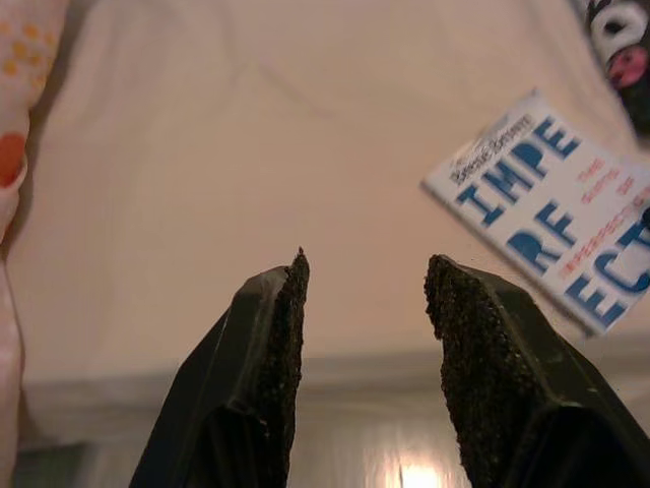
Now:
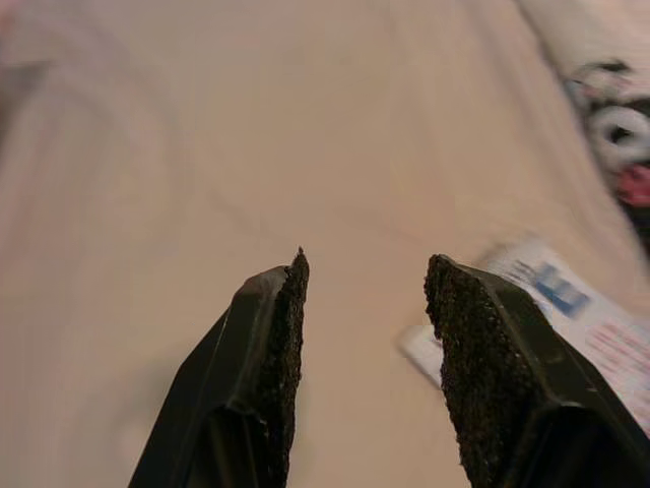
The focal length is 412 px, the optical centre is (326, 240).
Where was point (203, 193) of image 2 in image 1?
[255, 79]
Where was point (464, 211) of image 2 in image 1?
[478, 94]
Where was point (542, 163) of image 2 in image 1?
[546, 58]
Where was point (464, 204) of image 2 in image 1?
[478, 89]
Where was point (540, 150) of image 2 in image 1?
[545, 49]
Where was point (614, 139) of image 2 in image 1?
[612, 35]
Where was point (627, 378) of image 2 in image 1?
[611, 203]
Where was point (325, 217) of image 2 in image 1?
[359, 97]
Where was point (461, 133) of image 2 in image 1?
[476, 36]
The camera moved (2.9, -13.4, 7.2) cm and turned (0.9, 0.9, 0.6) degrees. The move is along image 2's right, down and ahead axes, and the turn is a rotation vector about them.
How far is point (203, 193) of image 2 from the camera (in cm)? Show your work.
In image 1: (255, 79)
Lens distortion: small
With the camera's turn undone = (255, 79) rotated by (-0.9, -0.9, -0.6) degrees = (247, 87)
Shift in y = 87 - 193 = -106 px
Pixels from centre = 87 - 240 = -153 px
Depth = (focal length · move down - pixels from centre · move ahead) / shift = (412 · (-13.4) - (-153) · 7.2) / (-106) = (-5520.8 - (-1101.6)) / (-106) = -4419.2 / (-106) = 41.7 cm
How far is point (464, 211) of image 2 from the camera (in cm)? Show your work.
In image 1: (478, 94)
Lens distortion: small
With the camera's turn undone = (478, 94) rotated by (-0.9, -0.9, -0.6) degrees = (468, 101)
Shift in y = 101 - 211 = -110 px
Pixels from centre = 101 - 240 = -139 px
Depth = (focal length · move down - pixels from centre · move ahead) / shift = (412 · (-13.4) - (-139) · 7.2) / (-110) = (-5520.8 - (-1000.8)) / (-110) = -4520 / (-110) = 41.1 cm
